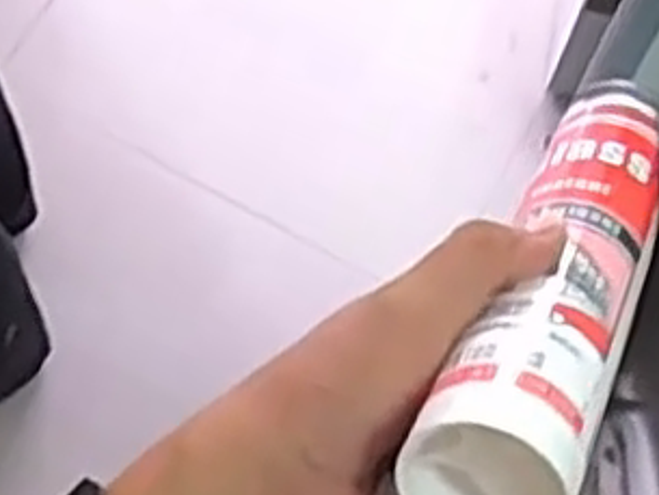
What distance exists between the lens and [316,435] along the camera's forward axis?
38.0cm

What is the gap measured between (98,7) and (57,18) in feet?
0.207

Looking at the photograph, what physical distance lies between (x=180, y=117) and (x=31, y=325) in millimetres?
617

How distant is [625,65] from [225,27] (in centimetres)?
75.0

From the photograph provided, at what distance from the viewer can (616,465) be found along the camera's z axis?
17.63 inches

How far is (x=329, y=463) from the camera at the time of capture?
0.381m

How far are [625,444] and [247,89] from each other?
1.524 m

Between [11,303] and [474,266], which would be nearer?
[474,266]

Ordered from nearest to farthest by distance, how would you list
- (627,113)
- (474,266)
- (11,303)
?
(474,266)
(627,113)
(11,303)

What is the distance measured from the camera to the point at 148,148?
1.928 metres

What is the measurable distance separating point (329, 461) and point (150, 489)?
52 mm

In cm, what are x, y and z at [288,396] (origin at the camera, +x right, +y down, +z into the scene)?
(-1.2, 4.3, 38.8)

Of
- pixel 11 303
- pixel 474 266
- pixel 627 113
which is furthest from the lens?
pixel 11 303

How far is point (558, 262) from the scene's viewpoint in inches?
16.75

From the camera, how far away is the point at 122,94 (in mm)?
1874

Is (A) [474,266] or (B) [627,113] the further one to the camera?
(B) [627,113]

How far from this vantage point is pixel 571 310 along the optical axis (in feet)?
1.350

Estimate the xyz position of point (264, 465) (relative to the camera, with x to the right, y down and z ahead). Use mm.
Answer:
(-19, 62, 381)

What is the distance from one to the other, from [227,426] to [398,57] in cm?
162.4

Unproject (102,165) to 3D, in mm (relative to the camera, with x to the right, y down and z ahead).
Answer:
(-324, -117, 1907)

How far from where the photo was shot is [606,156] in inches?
19.06

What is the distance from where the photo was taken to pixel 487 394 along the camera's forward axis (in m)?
0.376
